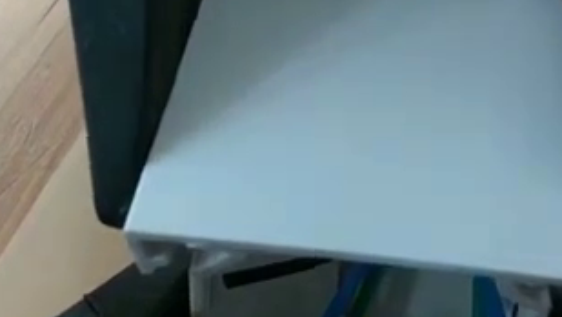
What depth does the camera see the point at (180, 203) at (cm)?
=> 6.9 centimeters.
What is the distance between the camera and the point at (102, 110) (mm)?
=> 73 millimeters.
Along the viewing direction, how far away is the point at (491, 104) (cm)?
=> 7.6 centimeters.
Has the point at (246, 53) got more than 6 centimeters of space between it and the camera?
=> Yes.
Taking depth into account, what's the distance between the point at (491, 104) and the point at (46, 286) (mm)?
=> 93 millimeters.
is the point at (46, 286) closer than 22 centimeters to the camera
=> Yes.
